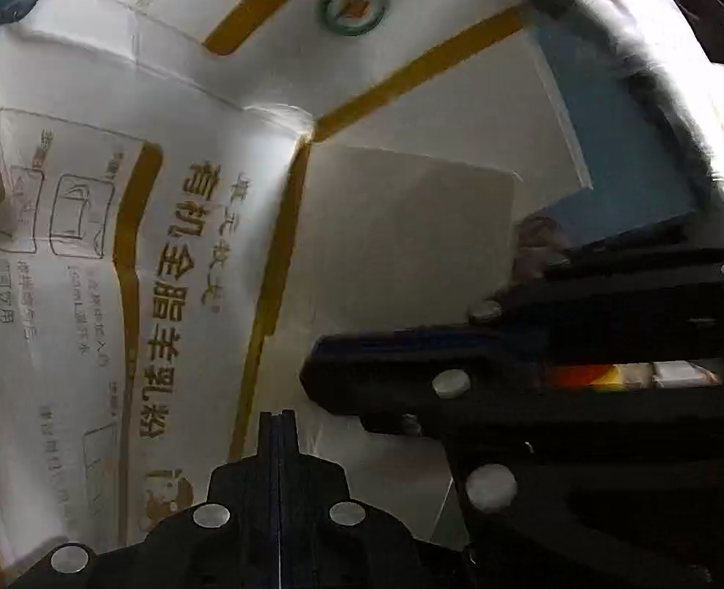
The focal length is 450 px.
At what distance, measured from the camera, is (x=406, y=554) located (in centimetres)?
5.9

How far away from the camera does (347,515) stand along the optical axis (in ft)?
0.226

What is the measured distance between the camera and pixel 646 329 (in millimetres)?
81

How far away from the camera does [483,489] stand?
65 millimetres

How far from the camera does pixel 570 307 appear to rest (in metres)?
0.091

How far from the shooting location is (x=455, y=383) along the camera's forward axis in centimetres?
8.6

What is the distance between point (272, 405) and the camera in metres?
0.129

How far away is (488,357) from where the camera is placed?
3.51 inches
